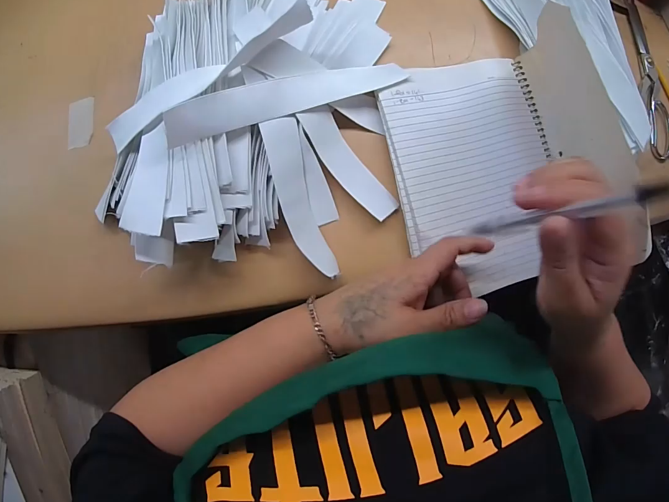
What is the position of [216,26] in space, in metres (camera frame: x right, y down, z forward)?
(-0.102, -0.188, 0.273)

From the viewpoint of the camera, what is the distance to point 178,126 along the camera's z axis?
9.37 inches

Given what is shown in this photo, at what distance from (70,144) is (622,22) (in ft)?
2.202

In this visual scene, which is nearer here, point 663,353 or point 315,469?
point 315,469

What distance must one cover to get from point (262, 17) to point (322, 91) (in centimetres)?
8.4

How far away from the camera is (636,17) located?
31.1 centimetres

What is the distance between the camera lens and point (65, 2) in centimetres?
31.2

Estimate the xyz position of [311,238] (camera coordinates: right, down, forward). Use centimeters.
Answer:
(-1.8, -1.0, 29.8)

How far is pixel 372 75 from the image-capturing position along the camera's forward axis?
0.303 metres

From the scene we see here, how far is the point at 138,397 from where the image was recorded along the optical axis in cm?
23.7

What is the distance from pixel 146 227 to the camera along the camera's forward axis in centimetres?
23.8

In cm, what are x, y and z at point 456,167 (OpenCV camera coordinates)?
(10.1, -6.8, 30.2)

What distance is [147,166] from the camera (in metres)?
0.253

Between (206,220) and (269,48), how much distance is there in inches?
5.85

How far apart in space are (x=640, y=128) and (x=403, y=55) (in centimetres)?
25.0

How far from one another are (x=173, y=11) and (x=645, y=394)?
53.2 centimetres

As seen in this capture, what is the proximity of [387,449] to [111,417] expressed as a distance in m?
0.197

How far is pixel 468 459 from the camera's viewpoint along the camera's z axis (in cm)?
17.5

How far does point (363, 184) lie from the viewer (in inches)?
11.94
